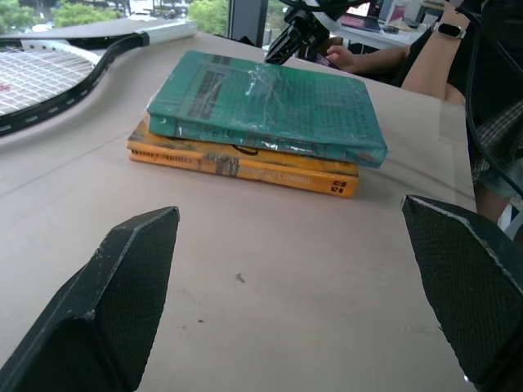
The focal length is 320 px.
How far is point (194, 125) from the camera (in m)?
0.282
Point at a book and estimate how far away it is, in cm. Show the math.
Pixel: (331, 177)
Endpoints: (130, 136), (358, 181)
Size in pixels = √((358 − 130)² + (181 − 136)²) = 232 px
Actual size ≈ 20.7 cm
Distance from the camera = focal length × actual size / size in pixels = 320 × 20.7 / 232 = 28.6 cm
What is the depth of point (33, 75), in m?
0.379
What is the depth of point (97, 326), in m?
0.057
